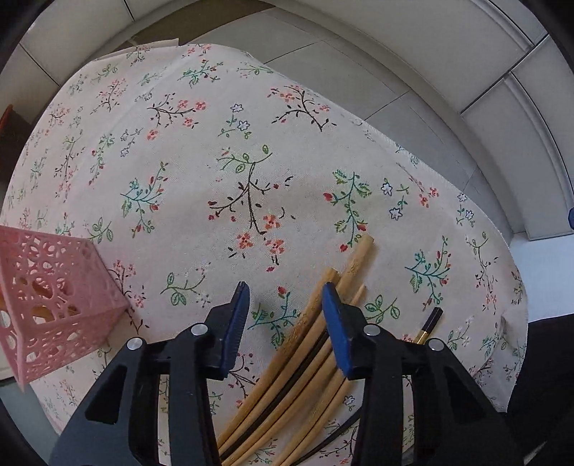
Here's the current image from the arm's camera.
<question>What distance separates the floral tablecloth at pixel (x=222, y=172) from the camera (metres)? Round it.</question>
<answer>Estimated at 0.14 m.</answer>
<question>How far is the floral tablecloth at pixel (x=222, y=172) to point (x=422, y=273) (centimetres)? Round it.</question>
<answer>Somewhere around 16 cm.</answer>
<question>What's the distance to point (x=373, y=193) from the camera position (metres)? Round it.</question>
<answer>0.14 m.</answer>
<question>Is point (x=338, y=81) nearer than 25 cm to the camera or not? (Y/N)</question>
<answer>N</answer>
